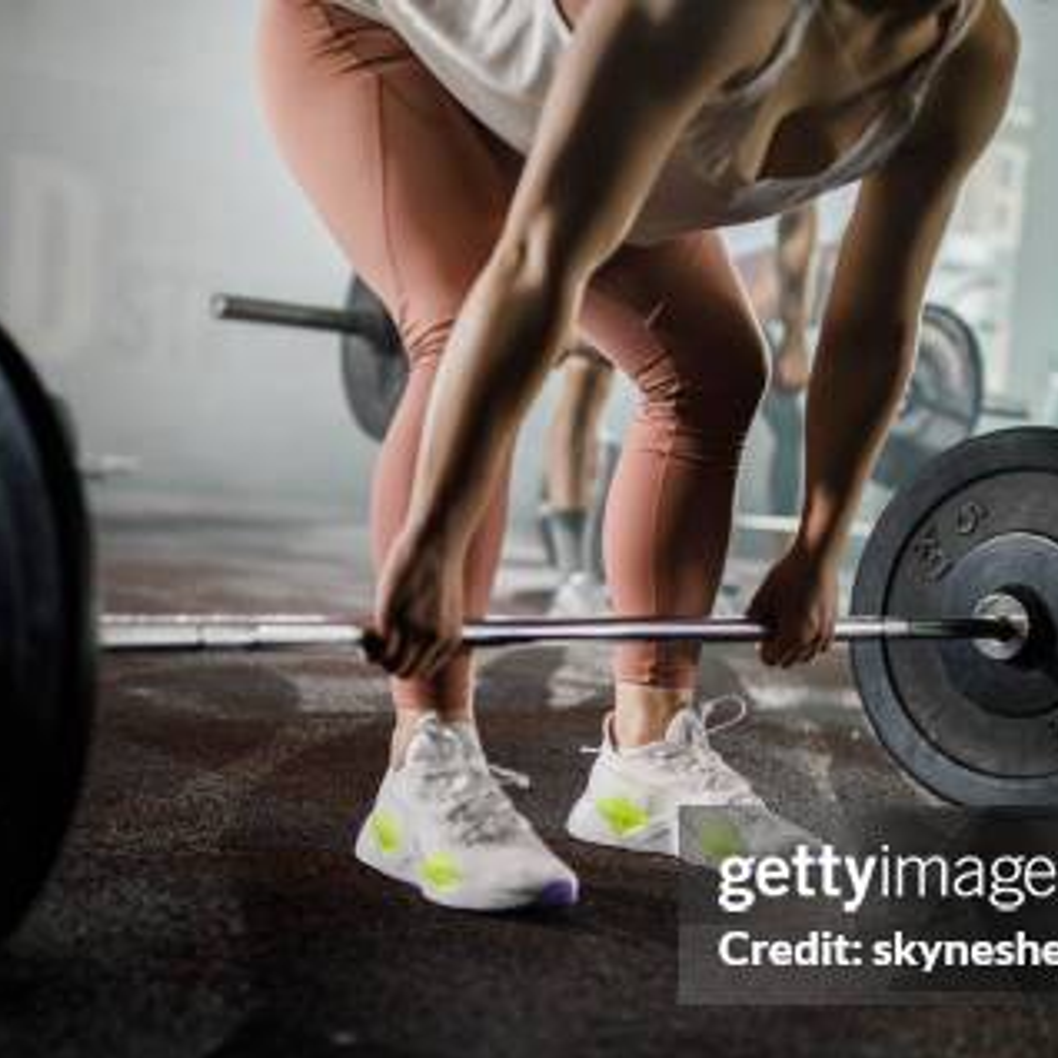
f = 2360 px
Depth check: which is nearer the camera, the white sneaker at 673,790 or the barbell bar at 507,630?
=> Pretty sure it's the barbell bar.
